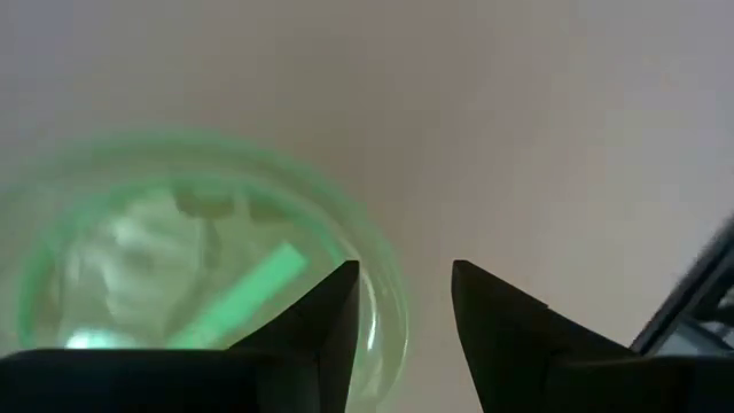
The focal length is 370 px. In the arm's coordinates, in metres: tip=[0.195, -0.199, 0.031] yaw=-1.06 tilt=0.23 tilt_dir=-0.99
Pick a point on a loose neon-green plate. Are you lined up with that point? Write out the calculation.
Loose neon-green plate: at (196, 270)
Spot straight below the gripper: (367, 217)
Gap right in the image ≈ -0.070 m
Gap up in the image ≈ -0.017 m
Image right, in the arm's axes = (cos(yaw), sin(yaw)) = (cos(-1.06), sin(-1.06)) = (0.489, -0.872)
Image up, in the arm's axes = (-sin(yaw), cos(yaw)) = (0.872, 0.489)
Move = gap right · image right + gap up · image up = -0.070 · (0.489, -0.872) + (-0.017) · (0.872, 0.489) = (-0.049, 0.053) m
New position = tip + move = (0.195, -0.199) + (-0.049, 0.053) = (0.146, -0.146) m
Length of the move = √((-0.049)² + 0.053²) = 0.072 m
Lined up (within 0.02 m)? 0.072 ≥ 0.02, so no
